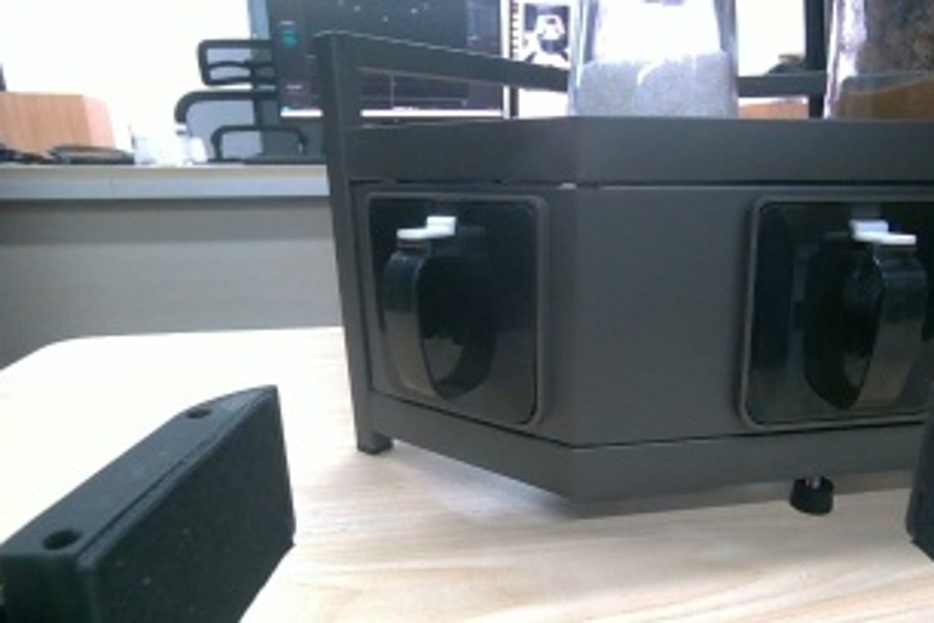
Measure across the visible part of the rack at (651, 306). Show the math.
True size ≈ 10.3 cm
Edge pixels: (674, 487), (718, 120)
Size in pixels = √((718 − 674)² + (487 − 120)²) = 370 px
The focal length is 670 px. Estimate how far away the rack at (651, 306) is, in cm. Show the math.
Distance = focal length × true size / size in pixels = 670 × 10.3 / 370 = 18.7 cm
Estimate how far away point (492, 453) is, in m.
0.204
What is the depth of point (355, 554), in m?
0.184
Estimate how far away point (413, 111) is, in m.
1.830
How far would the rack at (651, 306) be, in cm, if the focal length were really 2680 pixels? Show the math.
Distance = focal length × true size / size in pixels = 2680 × 10.3 / 370 = 74.6 cm
